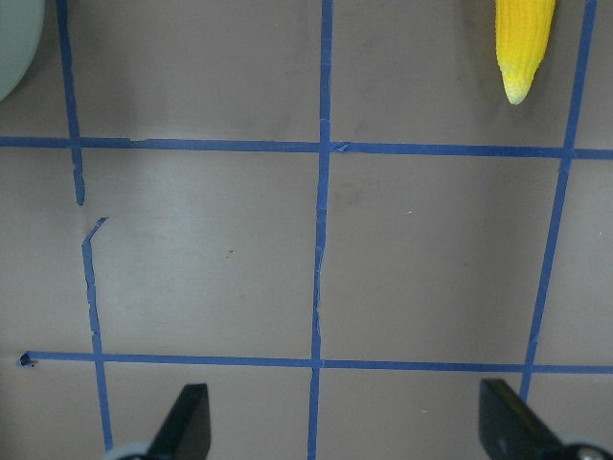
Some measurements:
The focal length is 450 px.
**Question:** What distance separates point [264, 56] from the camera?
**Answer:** 41.1 centimetres

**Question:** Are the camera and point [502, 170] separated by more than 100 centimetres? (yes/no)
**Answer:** no

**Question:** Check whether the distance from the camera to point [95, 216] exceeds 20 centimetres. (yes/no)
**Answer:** yes

